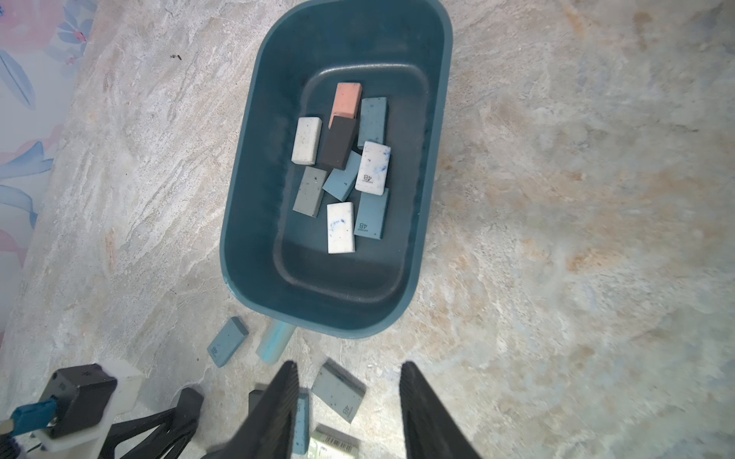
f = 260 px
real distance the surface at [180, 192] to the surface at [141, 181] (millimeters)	78
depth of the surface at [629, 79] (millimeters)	198
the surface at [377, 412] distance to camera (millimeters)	224
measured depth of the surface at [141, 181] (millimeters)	354
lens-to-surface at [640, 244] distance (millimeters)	184
